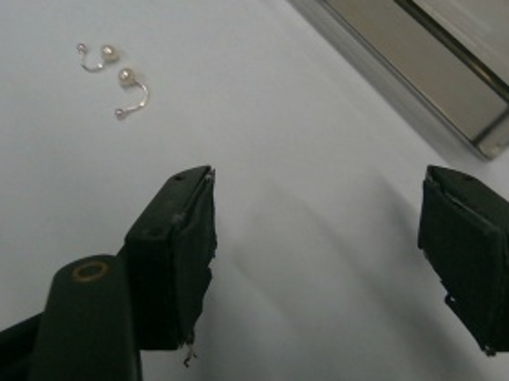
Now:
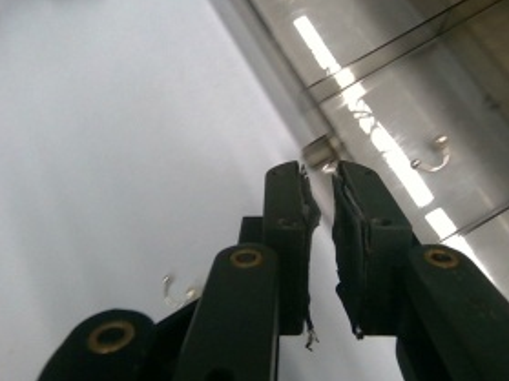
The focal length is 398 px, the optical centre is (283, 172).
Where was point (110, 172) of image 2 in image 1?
out of view
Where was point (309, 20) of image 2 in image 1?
out of view
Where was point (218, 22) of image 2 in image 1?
out of view
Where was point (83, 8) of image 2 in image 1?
out of view
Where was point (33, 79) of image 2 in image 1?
out of view
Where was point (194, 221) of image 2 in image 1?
out of view
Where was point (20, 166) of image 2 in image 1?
out of view
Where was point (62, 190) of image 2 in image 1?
out of view
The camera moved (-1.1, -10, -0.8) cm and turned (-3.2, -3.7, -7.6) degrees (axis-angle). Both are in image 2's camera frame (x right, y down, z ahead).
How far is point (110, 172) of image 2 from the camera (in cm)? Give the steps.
Same point in image 1: out of view, so can't triangulate
Estimated depth ≈ 16.4 cm
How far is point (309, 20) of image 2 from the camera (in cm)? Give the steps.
Same point in image 1: out of view, so can't triangulate
Estimated depth ≈ 17.5 cm
